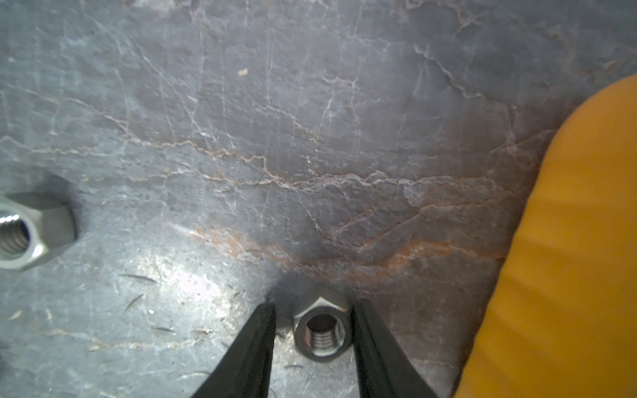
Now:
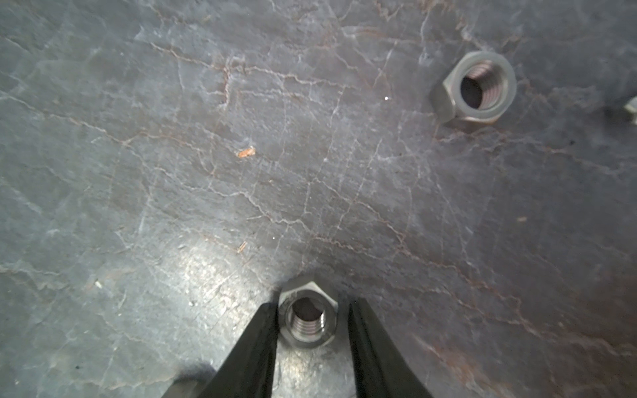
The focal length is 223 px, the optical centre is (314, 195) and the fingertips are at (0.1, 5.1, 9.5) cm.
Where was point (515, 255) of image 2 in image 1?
[246, 113]
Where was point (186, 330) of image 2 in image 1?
out of view
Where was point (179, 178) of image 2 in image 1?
out of view
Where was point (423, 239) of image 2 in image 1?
[148, 121]
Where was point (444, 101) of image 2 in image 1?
out of view
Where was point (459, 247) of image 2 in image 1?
[188, 120]
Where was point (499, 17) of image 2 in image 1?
out of view
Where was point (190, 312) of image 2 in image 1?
out of view
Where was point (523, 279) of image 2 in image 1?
[261, 136]
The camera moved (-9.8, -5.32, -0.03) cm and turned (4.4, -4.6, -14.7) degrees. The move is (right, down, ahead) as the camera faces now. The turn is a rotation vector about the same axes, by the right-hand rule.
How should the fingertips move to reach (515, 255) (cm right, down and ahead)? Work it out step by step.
In image 1: (246, 113)
Lens distortion: small
Without the rotation = (246, 113) rotated by (-4.4, 4.6, 14.7) degrees = (286, 121)
Disparity in x = 286 - 515 = -229 px
Pixels from centre = 286 - 314 = -28 px
Depth = (focal length * move right - pixels from centre * move ahead) / disparity = (223 * (-9.8) - (-28) * (-0.03)) / (-229) = (-2185.4 - 0.84) / (-229) = -2186.24 / (-229) = 9.5 cm
Right of the camera ≈ 8.5 cm
Down from the camera ≈ 2.4 cm
Offset = (right, down, depth) - fingertips = (8.5, 2.4, 9.5) - (0.1, 5.1, 9.5) = (8.4, -2.7, 0.0) cm
Between the fingers? no
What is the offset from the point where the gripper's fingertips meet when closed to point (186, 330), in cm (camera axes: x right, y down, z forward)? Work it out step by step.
In image 1: out of view, so can't triangulate
Depth by eye ≈ 10.2 cm
Right of the camera ≈ -5.8 cm
Down from the camera ≈ 5.8 cm
Offset = (right, down, depth) - fingertips = (-5.8, 5.8, 10.2) - (0.1, 5.1, 9.5) = (-5.9, 0.7, 0.7) cm
Between the fingers? no
